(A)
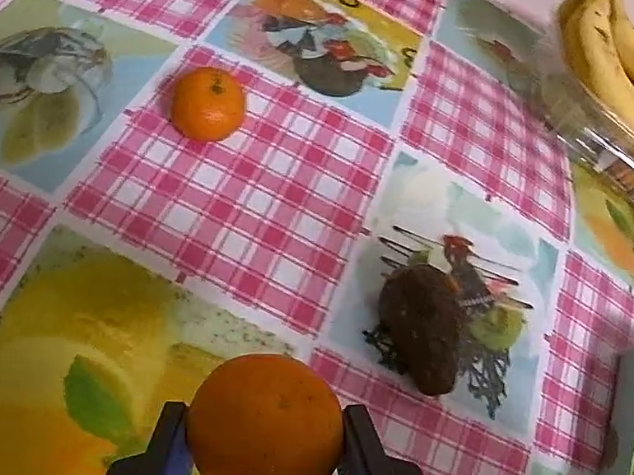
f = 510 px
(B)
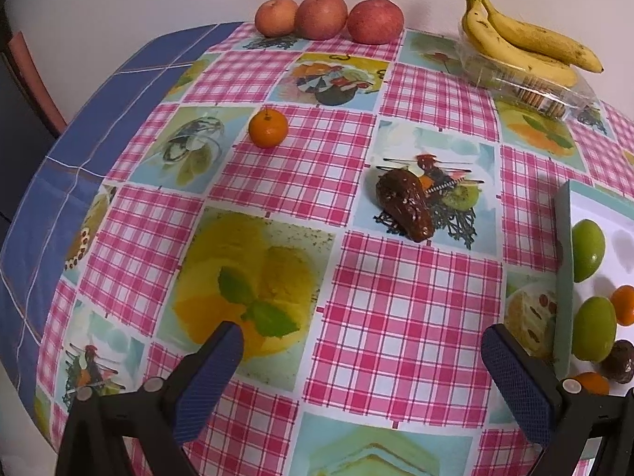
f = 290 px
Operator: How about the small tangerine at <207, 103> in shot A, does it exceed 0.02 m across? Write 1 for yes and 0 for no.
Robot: 1
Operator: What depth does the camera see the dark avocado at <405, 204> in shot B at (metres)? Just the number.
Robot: 0.190
